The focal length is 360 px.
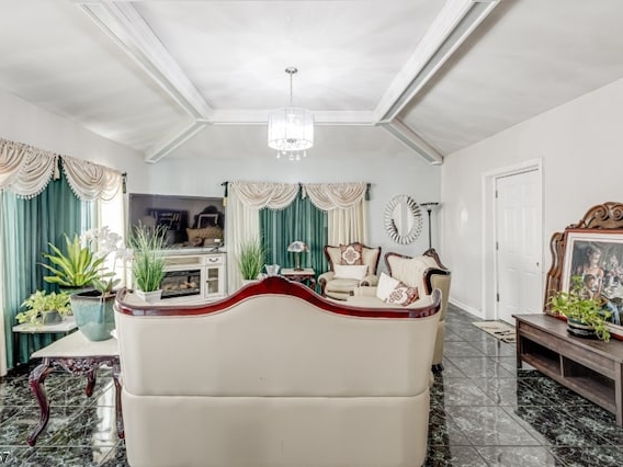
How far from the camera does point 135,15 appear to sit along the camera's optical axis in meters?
2.64

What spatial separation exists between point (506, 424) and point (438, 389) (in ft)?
1.87

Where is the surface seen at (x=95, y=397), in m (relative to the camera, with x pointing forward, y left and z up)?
(2.75, 1.67, -1.27)

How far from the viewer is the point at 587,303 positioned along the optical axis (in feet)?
9.22

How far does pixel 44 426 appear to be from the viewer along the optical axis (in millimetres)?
2175

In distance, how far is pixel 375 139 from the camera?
18.8 ft

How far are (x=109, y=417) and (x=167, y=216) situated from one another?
3657mm

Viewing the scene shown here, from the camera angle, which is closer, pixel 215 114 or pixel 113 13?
pixel 113 13

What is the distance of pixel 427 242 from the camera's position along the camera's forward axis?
253 inches

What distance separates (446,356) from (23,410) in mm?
3589

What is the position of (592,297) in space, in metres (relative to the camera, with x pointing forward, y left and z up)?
(3.08, -2.34, -0.53)

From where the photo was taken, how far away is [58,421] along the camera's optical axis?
2.40 meters

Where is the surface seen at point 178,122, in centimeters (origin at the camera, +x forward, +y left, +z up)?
(513, 191, 160)

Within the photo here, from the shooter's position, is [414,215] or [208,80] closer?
[208,80]

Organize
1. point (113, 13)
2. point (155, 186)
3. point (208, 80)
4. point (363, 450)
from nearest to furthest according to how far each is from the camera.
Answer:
1. point (363, 450)
2. point (113, 13)
3. point (208, 80)
4. point (155, 186)

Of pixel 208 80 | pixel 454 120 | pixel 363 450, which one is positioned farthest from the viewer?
pixel 454 120

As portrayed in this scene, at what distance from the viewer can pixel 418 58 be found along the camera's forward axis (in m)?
3.32

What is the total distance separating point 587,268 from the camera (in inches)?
127

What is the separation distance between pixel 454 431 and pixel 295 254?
4257mm

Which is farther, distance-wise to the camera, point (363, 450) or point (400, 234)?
point (400, 234)

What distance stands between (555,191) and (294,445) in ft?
11.8

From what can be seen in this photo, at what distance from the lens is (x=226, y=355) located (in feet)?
5.71

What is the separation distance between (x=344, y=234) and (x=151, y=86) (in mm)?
3699
